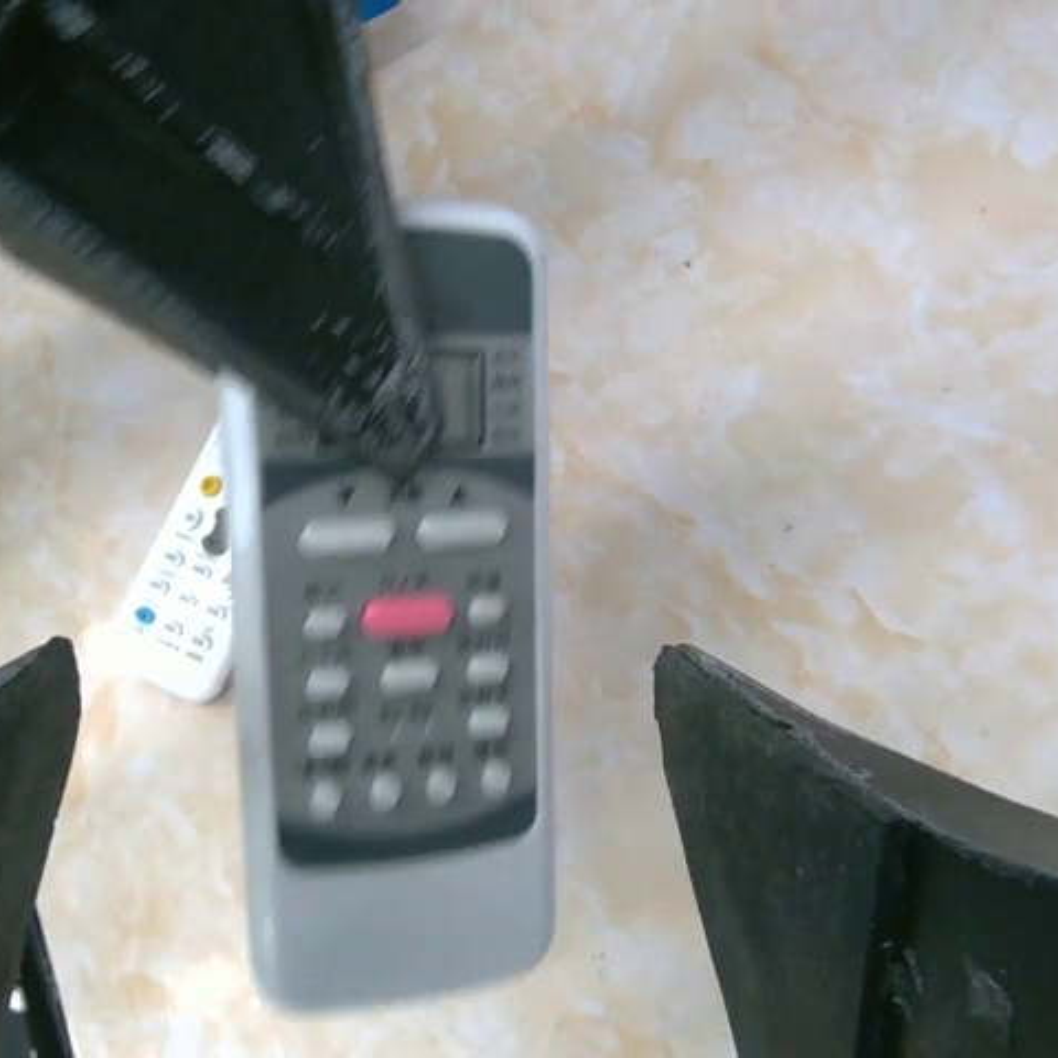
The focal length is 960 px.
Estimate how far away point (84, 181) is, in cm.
12.1
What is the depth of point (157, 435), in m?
0.39
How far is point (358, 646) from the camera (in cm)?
14.7
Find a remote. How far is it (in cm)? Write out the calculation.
Position in the image: (393, 611)
Edge pixels: (235, 610), (548, 602)
Size in the image = √((548 − 235)² + (610 − 602)²) = 313 px
Physical size ≈ 5.1 cm
Distance = focal length × physical size / size in the image = 960 × 5.1 / 313 = 15.6 cm
